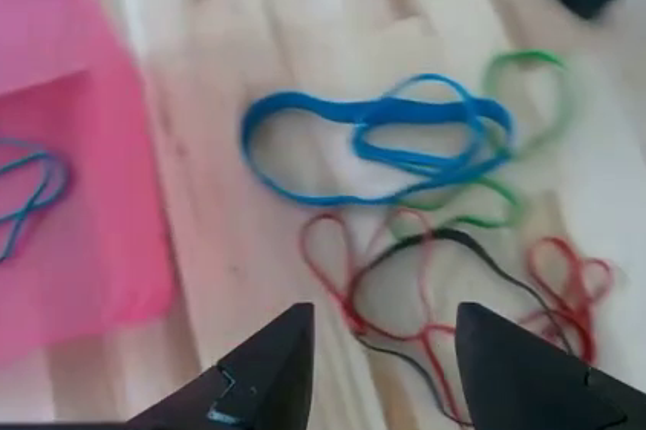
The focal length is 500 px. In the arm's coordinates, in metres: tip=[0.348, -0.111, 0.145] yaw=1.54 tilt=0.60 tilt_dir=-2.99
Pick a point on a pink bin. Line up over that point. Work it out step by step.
Pink bin: pixel (17, 45)
Going straight down, the gripper lands at: (405, 349)
Gap right in the image ≈ -0.217 m
Gap up in the image ≈ 0.170 m
Image right, in the arm's axes = (cos(yaw), sin(yaw)) = (cos(1.54), sin(1.54)) = (0.031, 1.000)
Image up, in the arm's axes = (-sin(yaw), cos(yaw)) = (-1.000, 0.031)
Move = gap right × image right + gap up × image up = -0.217 × (0.031, 1.000) + 0.170 × (-1.000, 0.031) = (-0.177, -0.212) m
Target = tip + move = (0.348, -0.111) + (-0.177, -0.212) = (0.171, -0.323) m
Length of the move = √((-0.177)² + (-0.212)²) = 0.276 m
Already lined up (within 0.02 m)? 0.276 ≥ 0.02, so no
